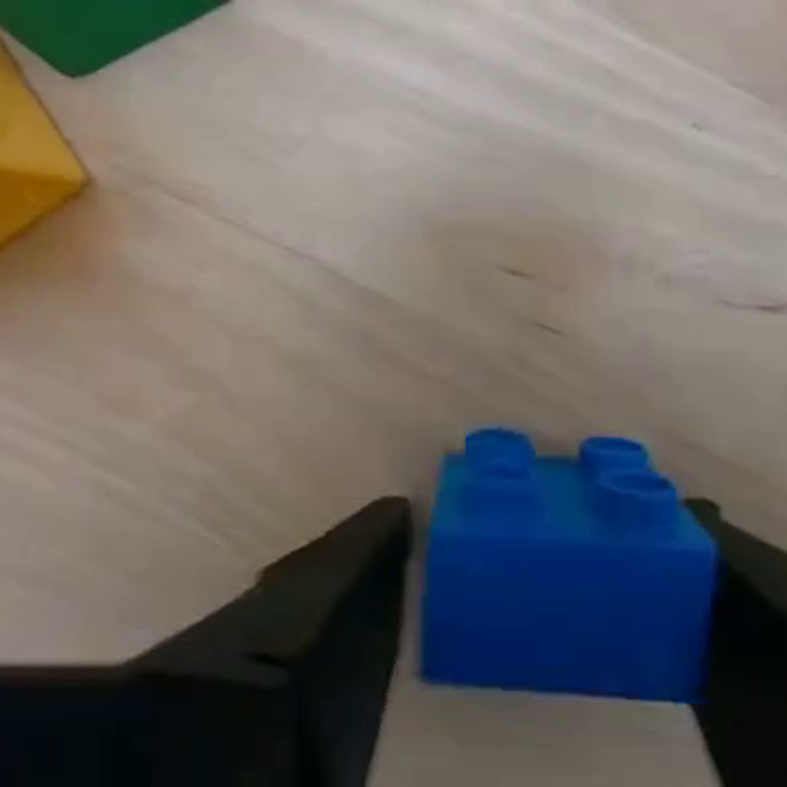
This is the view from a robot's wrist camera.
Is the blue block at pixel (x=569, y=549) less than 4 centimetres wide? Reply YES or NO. YES
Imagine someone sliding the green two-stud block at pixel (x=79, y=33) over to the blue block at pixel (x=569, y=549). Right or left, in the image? right
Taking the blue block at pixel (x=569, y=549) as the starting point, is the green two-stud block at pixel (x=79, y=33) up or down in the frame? up
